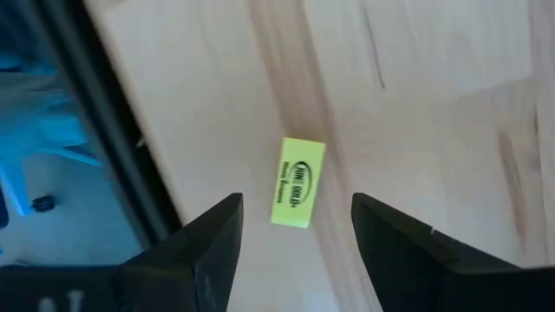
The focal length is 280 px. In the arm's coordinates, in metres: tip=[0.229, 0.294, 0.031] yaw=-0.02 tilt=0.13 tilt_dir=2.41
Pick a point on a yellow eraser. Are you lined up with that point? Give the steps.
Yellow eraser: pixel (297, 183)
Where the gripper would land: (305, 166)
Gap right in the image ≈ -0.004 m
Gap up in the image ≈ -0.010 m
Image right, in the arm's axes = (cos(yaw), sin(yaw)) = (cos(-0.02), sin(-0.02)) = (1.000, -0.020)
Image up, in the arm's axes = (-sin(yaw), cos(yaw)) = (0.020, 1.000)
Move = gap right * image right + gap up * image up = -0.004 * (1.000, -0.020) + (-0.010) * (0.020, 1.000) = (-0.004, -0.010) m
New position = tip + move = (0.229, 0.294) + (-0.004, -0.010) = (0.225, 0.284) m
Distance to move = sqrt((-0.004)^2 + (-0.010)^2) = 0.011 m
Lined up (within 0.02 m)? 0.011 < 0.02, so yes
